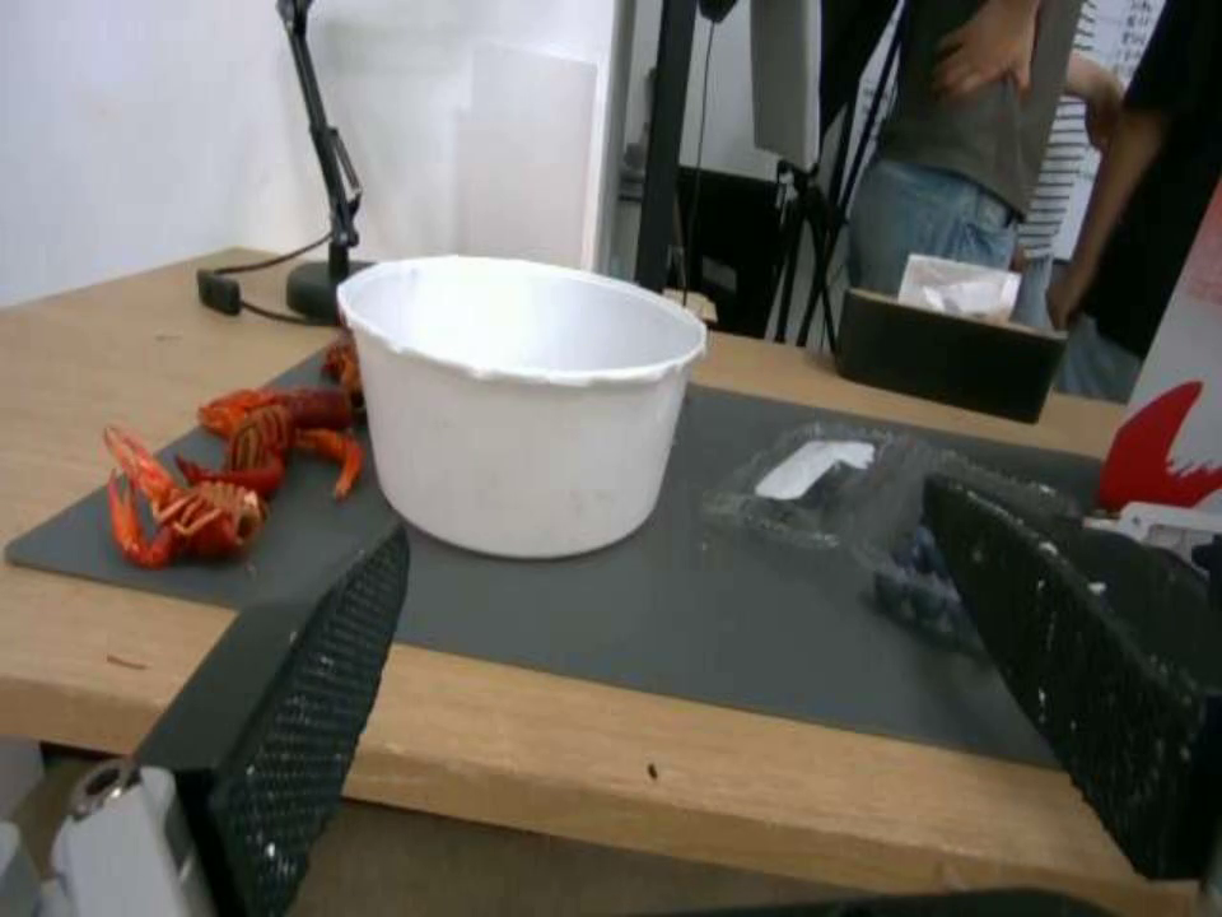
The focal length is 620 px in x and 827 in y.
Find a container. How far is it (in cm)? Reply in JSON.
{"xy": [523, 383], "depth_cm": 29.0}
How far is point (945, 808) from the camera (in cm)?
24.8
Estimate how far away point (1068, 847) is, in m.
0.24
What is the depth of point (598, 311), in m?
0.48
